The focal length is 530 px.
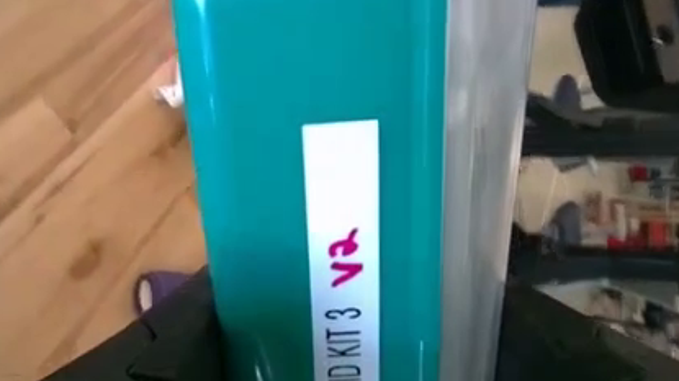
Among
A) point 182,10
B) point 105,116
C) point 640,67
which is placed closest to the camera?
point 182,10

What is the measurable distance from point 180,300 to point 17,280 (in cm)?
32.4

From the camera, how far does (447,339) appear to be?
3.07 inches

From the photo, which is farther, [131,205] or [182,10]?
[131,205]

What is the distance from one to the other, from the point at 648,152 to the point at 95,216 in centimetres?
56.4

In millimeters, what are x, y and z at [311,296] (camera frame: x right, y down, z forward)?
(-4, 15, 73)

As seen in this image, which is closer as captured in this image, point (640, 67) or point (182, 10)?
point (182, 10)

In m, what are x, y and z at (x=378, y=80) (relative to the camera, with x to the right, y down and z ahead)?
(0.005, -0.013, 0.065)

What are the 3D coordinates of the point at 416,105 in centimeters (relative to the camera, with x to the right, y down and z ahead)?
(0.9, -1.0, 6.6)

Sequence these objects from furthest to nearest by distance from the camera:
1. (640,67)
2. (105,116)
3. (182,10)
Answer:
(105,116)
(640,67)
(182,10)

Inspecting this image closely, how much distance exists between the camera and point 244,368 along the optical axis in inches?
3.06

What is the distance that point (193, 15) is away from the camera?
62 millimetres

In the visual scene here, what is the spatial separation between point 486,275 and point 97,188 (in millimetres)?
368

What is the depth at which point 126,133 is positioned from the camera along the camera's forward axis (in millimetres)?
405

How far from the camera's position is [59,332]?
365 millimetres

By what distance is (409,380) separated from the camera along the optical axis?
0.078m

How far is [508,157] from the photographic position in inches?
2.93

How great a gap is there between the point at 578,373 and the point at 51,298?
0.375 meters

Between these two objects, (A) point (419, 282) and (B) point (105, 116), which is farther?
(B) point (105, 116)

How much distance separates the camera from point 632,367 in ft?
0.216

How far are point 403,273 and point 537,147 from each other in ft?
2.075

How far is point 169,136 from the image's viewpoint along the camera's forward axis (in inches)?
17.24

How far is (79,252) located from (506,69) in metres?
0.376
